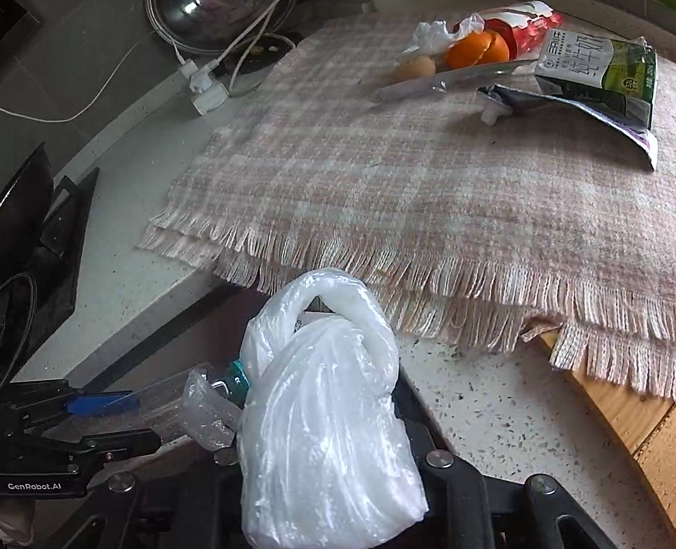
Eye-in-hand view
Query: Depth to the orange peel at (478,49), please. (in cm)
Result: It's about 26.5 cm away.
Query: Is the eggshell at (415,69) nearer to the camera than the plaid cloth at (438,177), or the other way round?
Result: The plaid cloth is closer to the camera.
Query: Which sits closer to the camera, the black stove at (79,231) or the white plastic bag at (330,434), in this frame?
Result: The white plastic bag is closest.
